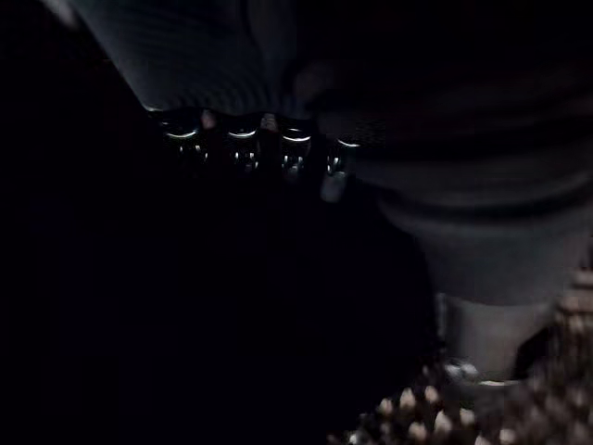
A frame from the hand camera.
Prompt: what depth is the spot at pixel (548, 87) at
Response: 4.6cm

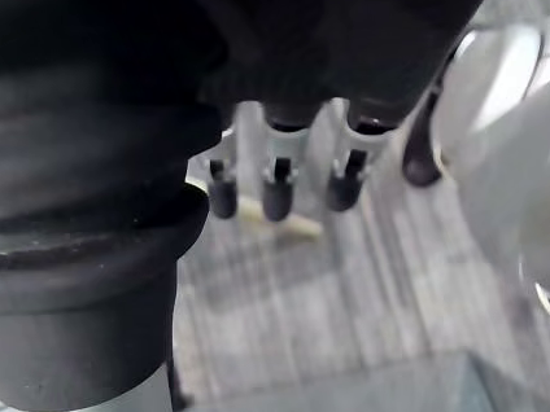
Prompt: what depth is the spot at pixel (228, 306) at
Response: 72.3cm

